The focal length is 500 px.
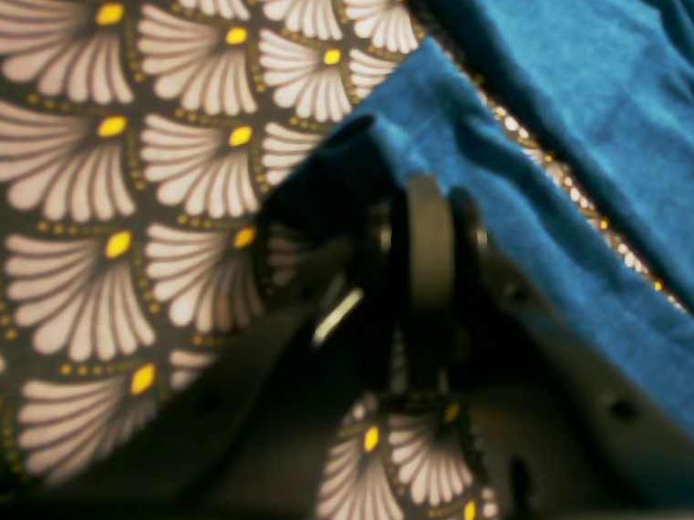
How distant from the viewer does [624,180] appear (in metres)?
0.187

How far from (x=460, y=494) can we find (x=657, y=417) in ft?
0.322

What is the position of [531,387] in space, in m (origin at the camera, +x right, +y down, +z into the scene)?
(0.027, 0.019, 0.070)

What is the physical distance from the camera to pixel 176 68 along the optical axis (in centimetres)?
13.2

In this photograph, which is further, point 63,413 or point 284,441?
point 63,413

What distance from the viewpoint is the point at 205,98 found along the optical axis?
0.438 ft

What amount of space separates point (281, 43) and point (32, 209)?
0.252 feet

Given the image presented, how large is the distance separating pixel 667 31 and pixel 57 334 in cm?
27.6

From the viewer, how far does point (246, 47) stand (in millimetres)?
140

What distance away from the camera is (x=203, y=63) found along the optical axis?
13.5cm

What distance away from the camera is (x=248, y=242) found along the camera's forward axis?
0.431ft

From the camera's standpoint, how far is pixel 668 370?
18.4 centimetres

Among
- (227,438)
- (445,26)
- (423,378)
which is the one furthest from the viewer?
(445,26)

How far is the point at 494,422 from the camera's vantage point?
0.279ft

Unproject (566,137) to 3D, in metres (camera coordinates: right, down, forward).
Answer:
(0.082, -0.046, 0.175)

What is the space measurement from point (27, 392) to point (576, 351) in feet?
0.345

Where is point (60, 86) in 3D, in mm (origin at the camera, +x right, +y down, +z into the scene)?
(-64, -40, 121)

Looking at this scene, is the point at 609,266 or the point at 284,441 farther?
the point at 609,266

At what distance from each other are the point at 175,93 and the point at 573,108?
0.143 m

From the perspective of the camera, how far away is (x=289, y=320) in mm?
81

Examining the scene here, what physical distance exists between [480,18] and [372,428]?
0.456ft

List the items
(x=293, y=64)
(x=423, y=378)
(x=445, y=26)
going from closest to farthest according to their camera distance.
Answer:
(x=423, y=378) < (x=293, y=64) < (x=445, y=26)

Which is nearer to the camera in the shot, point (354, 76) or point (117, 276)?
point (117, 276)
